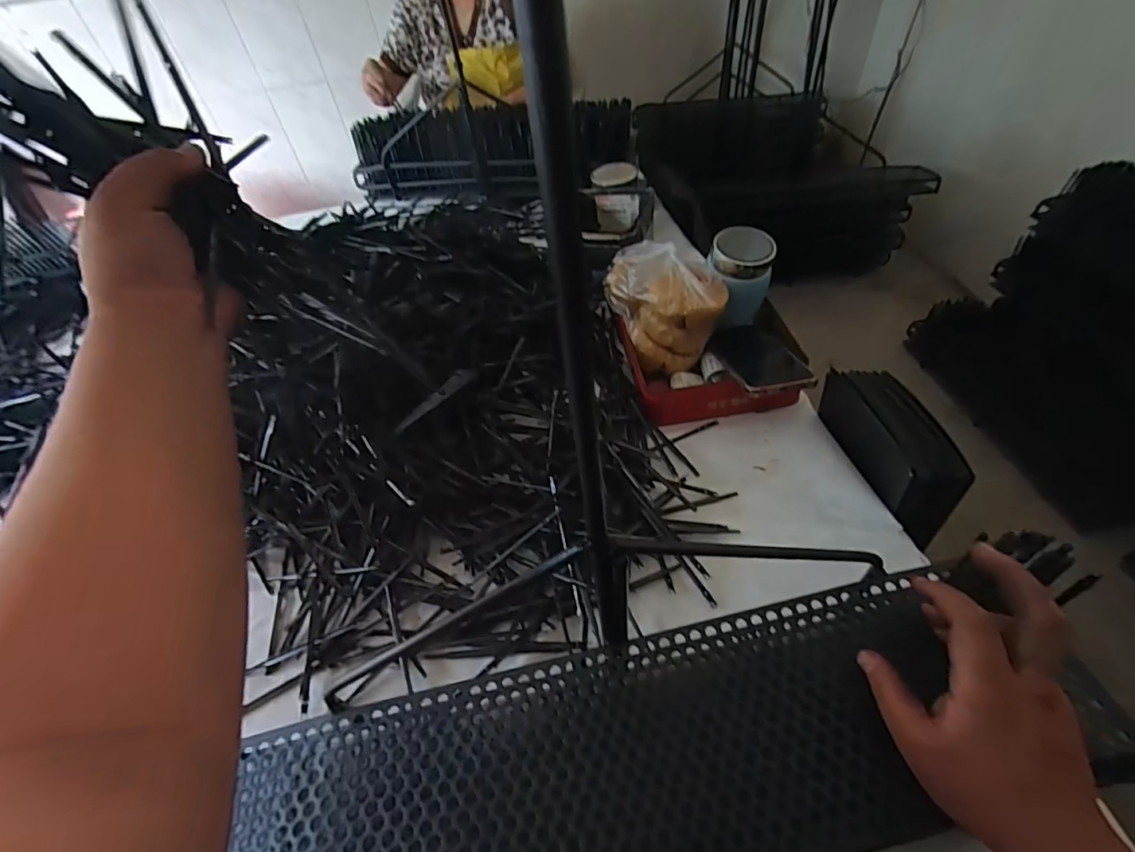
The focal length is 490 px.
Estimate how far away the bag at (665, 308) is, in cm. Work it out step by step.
Edges: (665, 243), (665, 377)
Physical size ~ 17.7 cm
Apparent size = 377 - 243 = 134 px
Depth = focal length * physical size / apparent size = 490 * 17.7 / 134 = 64.7 cm
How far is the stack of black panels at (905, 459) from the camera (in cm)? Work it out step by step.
Edges: (830, 368), (948, 518)
Physical size ~ 19.3 cm
Apparent size = sqrt((948 - 830)**2 + (518 - 368)**2) = 191 px
Depth = focal length * physical size / apparent size = 490 * 19.3 / 191 = 49.5 cm
